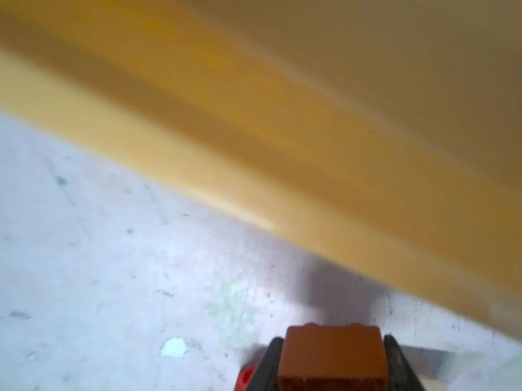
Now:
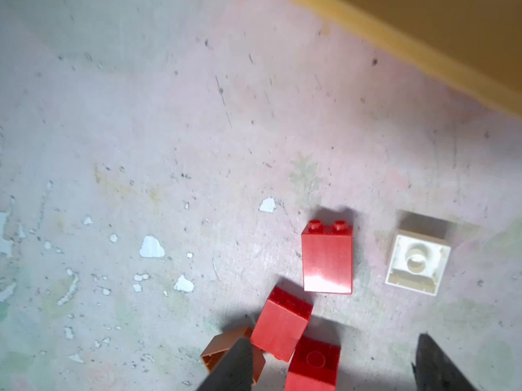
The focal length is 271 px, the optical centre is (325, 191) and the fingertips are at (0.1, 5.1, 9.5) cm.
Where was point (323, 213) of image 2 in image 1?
[264, 353]
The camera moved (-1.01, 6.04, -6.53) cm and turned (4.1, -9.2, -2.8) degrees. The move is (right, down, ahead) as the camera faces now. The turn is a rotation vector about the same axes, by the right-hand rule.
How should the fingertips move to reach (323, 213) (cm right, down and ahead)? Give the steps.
In image 1: (264, 353)
Lens distortion: small
Corrected for the turn = (264, 353) rotated by (-4.1, 9.2, 2.8) degrees = (298, 374)
Parallax in y = 374 - 213 = 161 px
Pixels from centre = 374 - 191 = 183 px
Depth = (focal length × move down - pixels from centre × move ahead) / parallax = (271 × 6.04 - 183 × (-6.53)) / 161 = (1636.84 - (-1194.99)) / 161 = 2831.83 / 161 = 17.6 cm
Right of the camera = (x - centre x) × depth / focal length = (323 - 325) × 17.6 / 271 = -0.1 cm
Down from the camera = (y - centre y) × depth / focal length = (213 - 191) × 17.6 / 271 = 1.4 cm
From the fingertips = (right, down, depth) - fingertips = (-0.1, 1.4, 17.6) - (0.1, 5.1, 9.5) = (-0.2, -3.7, 8.1) cm
Between the fingers? no
